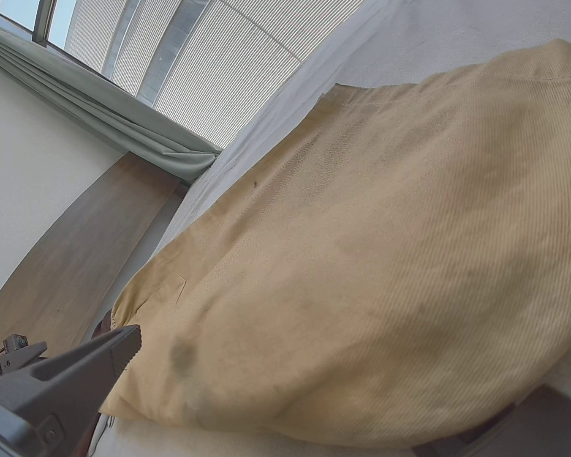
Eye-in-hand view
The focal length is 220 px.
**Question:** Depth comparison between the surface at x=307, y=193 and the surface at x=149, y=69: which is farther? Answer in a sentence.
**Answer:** Of the surface at x=307, y=193 and the surface at x=149, y=69, the one farther from the camera is the surface at x=149, y=69.

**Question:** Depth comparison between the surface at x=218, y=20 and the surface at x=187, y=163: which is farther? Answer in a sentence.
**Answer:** Of the surface at x=218, y=20 and the surface at x=187, y=163, the one farther from the camera is the surface at x=187, y=163.

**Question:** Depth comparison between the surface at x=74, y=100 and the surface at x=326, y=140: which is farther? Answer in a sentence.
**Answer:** Of the surface at x=74, y=100 and the surface at x=326, y=140, the one farther from the camera is the surface at x=74, y=100.

